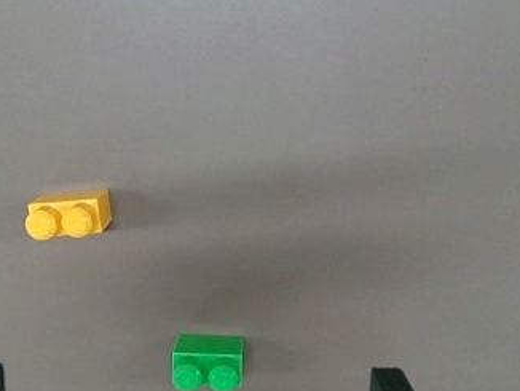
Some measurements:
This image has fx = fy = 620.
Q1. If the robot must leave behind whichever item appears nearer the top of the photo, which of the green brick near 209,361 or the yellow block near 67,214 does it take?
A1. the green brick

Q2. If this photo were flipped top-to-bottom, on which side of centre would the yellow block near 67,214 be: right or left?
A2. left

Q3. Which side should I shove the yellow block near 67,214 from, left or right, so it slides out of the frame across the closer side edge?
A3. right

